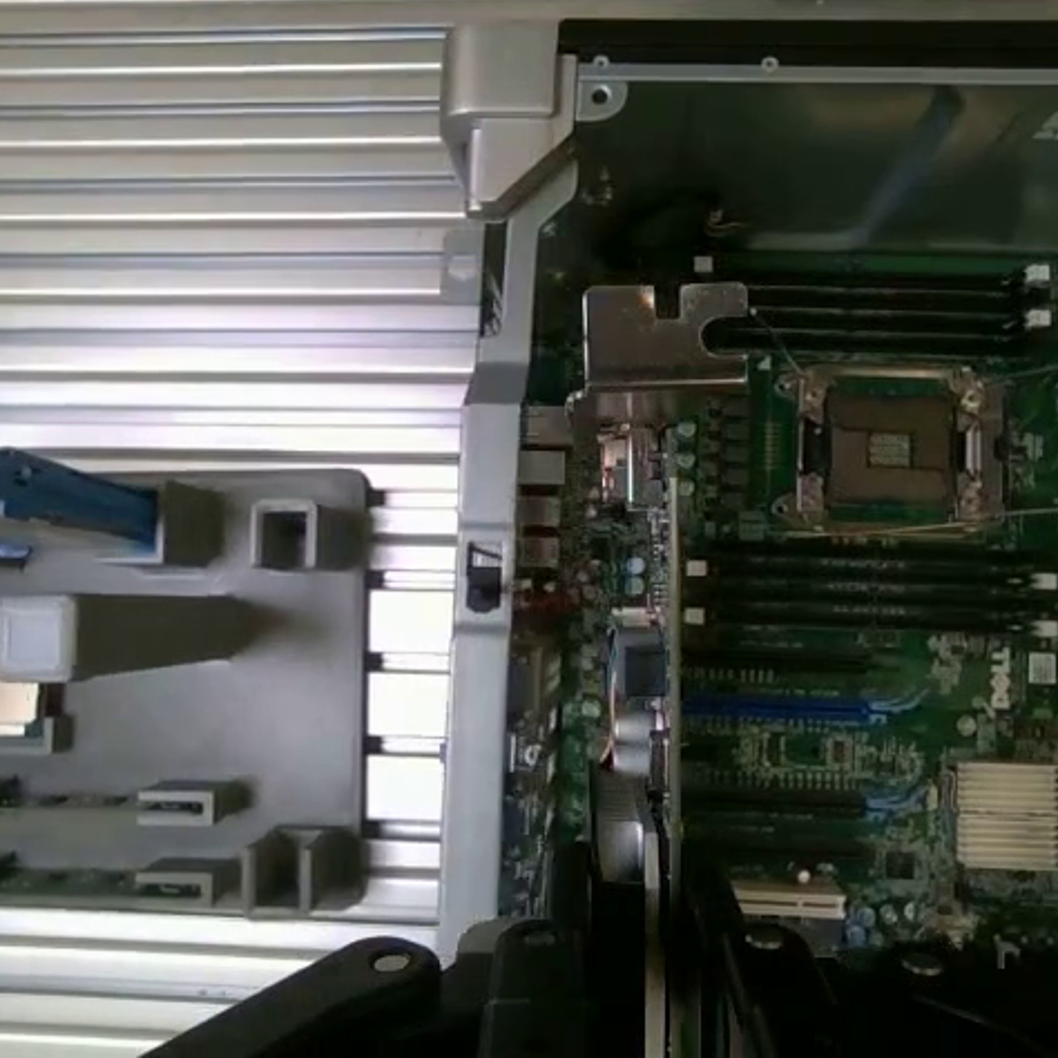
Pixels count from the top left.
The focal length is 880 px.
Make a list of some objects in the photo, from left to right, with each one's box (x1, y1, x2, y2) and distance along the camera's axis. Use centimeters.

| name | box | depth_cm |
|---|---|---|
| blue plastic part | [683, 692, 888, 725] | 38.8 |
| CPU processor chip | [781, 366, 1002, 531] | 39.3 |
| blue plastic part | [866, 783, 929, 821] | 38.0 |

